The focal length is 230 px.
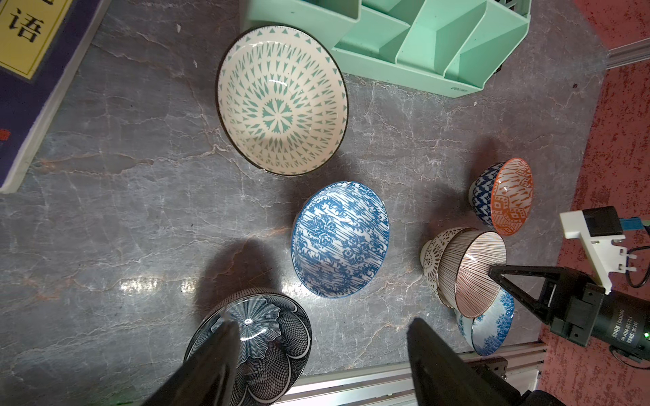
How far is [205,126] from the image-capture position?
8.82 inches

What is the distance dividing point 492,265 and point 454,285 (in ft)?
0.305

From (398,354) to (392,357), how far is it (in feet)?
0.044

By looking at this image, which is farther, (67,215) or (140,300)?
(140,300)

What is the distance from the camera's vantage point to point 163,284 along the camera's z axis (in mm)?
223

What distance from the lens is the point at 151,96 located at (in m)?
0.203

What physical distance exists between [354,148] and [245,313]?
0.728ft

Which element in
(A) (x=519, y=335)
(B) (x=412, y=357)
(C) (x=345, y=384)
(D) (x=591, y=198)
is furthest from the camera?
(D) (x=591, y=198)

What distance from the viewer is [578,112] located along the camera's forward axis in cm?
54.1

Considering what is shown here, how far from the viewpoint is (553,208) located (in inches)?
21.50

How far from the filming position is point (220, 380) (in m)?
0.081

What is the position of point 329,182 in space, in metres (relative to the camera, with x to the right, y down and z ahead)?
(0.009, -0.023, 0.288)

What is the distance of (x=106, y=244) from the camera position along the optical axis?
0.661 ft

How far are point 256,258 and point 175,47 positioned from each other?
207 mm

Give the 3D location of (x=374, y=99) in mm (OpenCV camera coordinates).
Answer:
(69, -126, 301)

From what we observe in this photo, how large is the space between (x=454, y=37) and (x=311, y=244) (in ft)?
0.943

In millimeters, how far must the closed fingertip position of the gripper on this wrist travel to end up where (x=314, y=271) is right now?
166

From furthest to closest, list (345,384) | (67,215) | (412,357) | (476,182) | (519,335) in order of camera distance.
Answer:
(519,335) → (476,182) → (345,384) → (67,215) → (412,357)

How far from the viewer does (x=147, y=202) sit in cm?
21.1

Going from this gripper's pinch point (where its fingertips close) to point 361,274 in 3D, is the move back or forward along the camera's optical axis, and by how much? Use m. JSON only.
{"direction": "forward", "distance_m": 0.170}

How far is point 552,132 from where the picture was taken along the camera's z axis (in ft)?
1.648

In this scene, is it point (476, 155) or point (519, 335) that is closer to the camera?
point (476, 155)

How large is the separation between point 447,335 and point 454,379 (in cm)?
45.6

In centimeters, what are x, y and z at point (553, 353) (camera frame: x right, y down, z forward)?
(61.9, 38.0, 60.9)

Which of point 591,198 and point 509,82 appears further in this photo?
point 591,198

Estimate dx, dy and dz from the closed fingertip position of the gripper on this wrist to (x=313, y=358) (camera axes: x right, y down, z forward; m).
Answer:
(-0.012, 0.148, 0.212)

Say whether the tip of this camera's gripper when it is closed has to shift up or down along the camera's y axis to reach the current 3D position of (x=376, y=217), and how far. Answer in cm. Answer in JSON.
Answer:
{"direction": "up", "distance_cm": 3.3}
